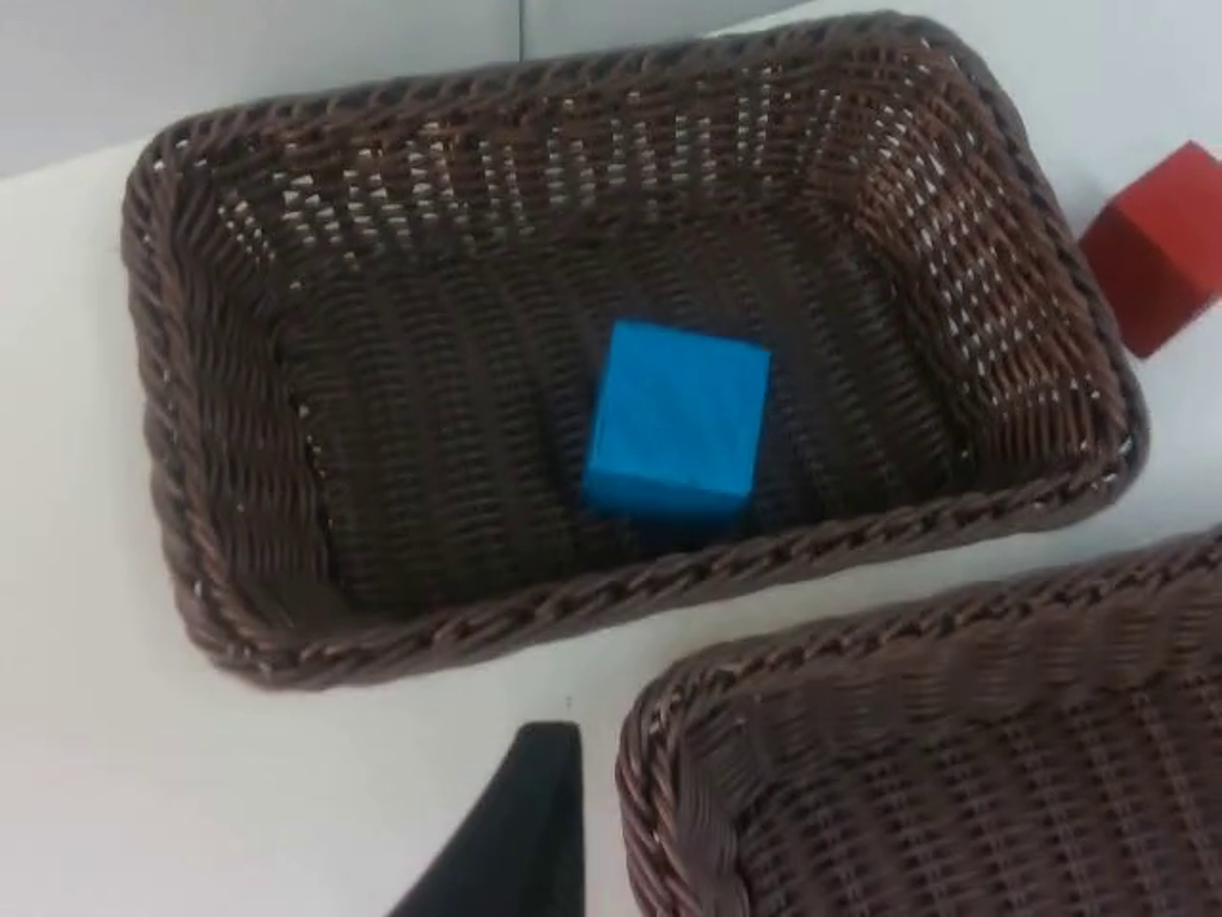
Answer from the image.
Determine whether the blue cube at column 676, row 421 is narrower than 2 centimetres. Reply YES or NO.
NO.

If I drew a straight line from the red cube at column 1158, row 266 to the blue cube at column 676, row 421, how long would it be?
19.5 centimetres.

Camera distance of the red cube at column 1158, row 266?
41.7 centimetres.

